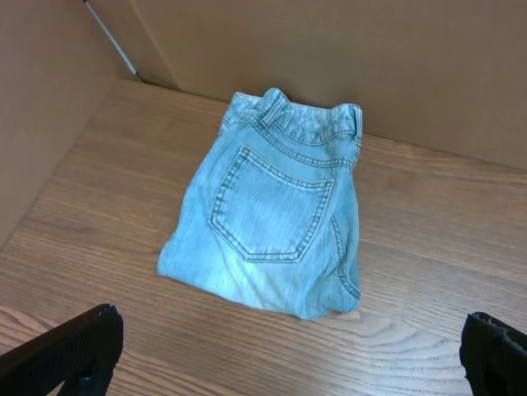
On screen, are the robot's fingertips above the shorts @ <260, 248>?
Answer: no
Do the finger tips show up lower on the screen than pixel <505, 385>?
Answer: no
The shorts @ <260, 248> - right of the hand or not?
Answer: no
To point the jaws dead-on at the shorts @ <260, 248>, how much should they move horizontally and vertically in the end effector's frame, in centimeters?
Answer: 3.8 centimeters left, then 15.6 centimeters down
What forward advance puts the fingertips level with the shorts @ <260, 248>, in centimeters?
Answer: 27.0 centimeters
